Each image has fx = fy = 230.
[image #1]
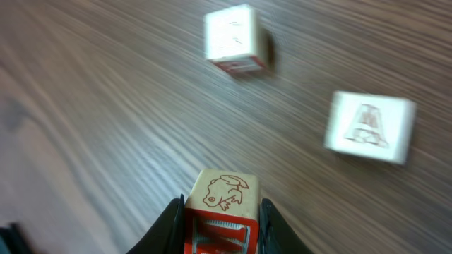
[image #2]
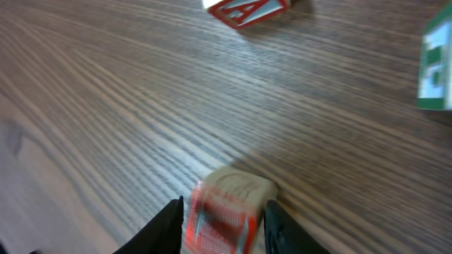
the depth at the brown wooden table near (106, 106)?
174 mm.
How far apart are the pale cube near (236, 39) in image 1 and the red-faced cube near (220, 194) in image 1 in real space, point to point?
Approximately 91 mm.
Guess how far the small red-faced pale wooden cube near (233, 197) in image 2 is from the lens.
Roughly 89 mm.
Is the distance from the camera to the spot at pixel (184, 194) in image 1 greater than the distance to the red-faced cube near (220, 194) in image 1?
yes
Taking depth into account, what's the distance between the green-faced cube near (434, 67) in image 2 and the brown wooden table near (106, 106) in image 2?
approx 187 mm
